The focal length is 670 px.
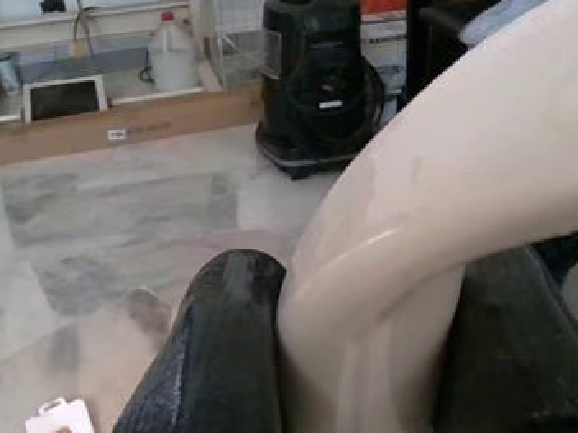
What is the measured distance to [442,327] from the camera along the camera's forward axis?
0.229 feet

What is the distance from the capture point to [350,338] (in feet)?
0.221

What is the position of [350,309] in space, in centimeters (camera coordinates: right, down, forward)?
(0.6, 0.9, 6.5)

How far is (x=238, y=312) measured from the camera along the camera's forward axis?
0.238 feet

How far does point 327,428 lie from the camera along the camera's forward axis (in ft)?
0.253

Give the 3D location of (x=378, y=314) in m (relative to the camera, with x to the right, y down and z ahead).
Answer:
(0.009, 0.010, 0.065)

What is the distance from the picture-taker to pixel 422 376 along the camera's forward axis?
0.073 metres

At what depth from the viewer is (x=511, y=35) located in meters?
0.077

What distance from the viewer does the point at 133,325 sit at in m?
1.245

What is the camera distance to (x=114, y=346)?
3.931ft

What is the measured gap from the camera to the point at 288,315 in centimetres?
7.1
